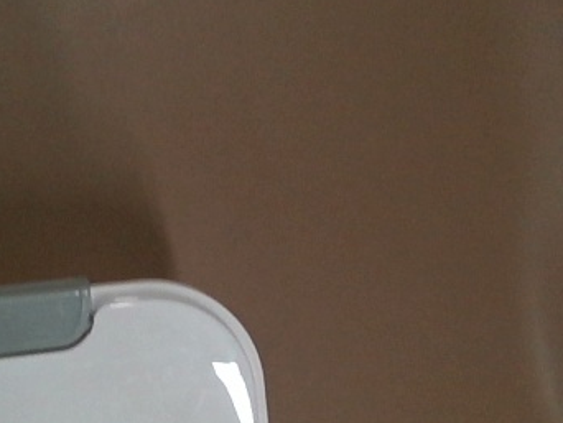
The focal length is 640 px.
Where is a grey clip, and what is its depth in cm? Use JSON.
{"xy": [25, 318], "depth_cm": 30.5}
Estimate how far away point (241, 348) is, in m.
0.333
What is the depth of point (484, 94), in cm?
51.4
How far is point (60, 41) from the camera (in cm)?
44.8
